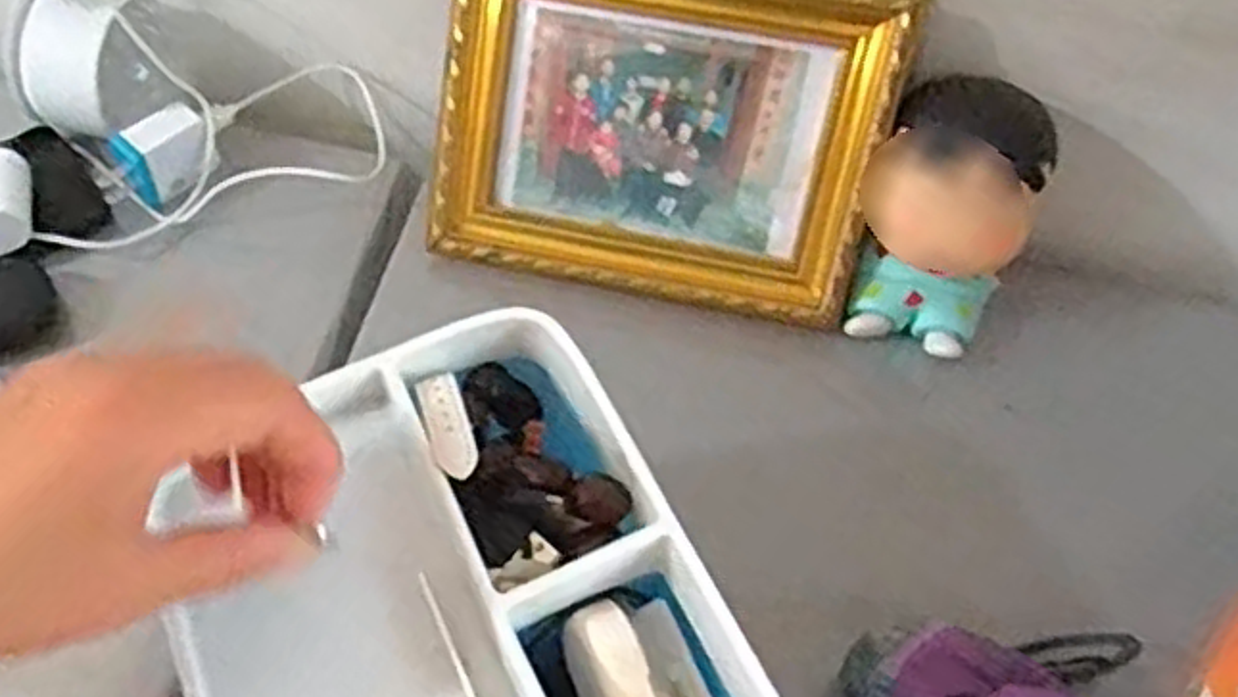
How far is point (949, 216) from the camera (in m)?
0.470
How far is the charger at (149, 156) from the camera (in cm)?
57.3
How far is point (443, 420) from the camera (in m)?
0.369
